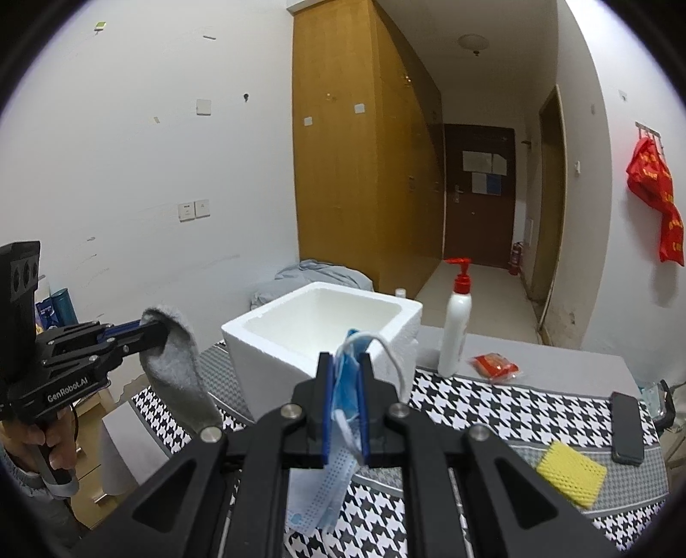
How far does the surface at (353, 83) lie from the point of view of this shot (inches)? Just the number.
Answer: 46.5
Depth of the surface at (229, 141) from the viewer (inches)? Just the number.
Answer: 43.9
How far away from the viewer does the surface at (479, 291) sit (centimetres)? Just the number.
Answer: 266.6
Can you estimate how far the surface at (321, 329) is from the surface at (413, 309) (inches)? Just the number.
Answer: 6.2
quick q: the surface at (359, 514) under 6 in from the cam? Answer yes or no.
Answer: No
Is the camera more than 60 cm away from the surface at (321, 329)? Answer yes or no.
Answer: No
